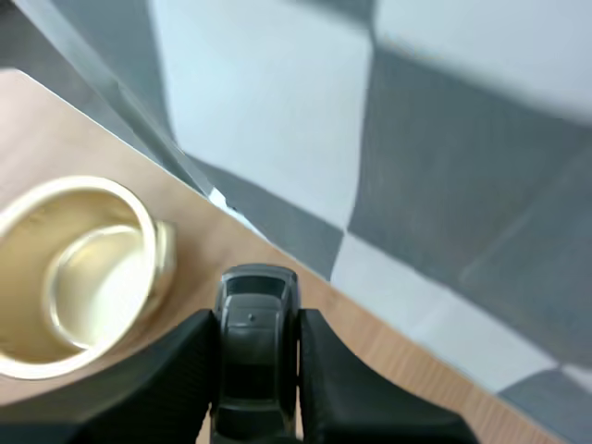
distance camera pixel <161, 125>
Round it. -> 32 centimeters
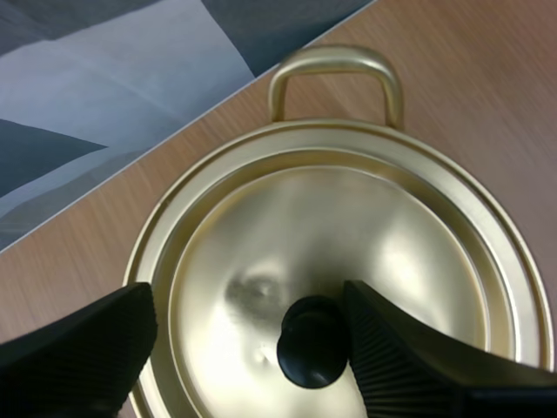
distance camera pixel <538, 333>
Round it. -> 13 centimeters
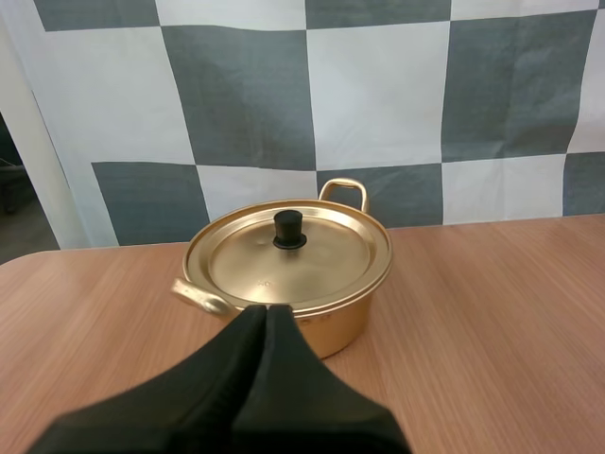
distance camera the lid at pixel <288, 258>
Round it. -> 29 centimeters
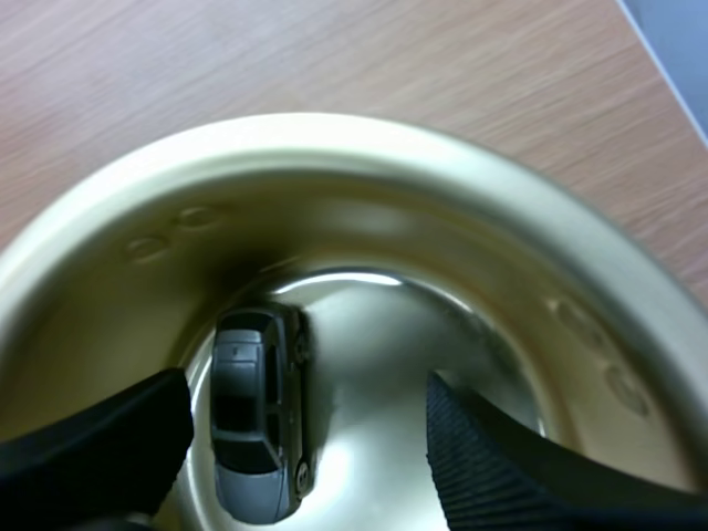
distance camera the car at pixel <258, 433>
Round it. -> 12 centimeters
